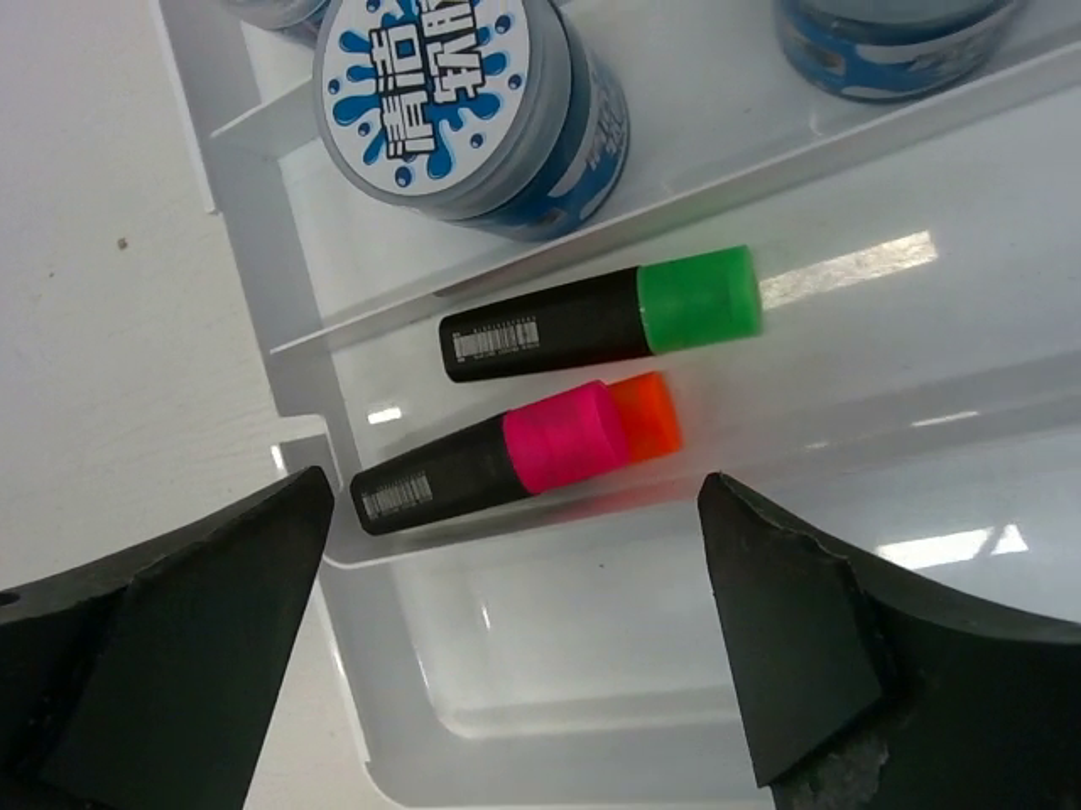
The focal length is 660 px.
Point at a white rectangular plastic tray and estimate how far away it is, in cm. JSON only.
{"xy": [531, 648], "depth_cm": 24.6}
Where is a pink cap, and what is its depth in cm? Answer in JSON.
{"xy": [564, 439], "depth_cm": 19.1}
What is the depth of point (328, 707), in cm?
29.3
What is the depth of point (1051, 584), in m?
0.179
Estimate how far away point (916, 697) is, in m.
0.066
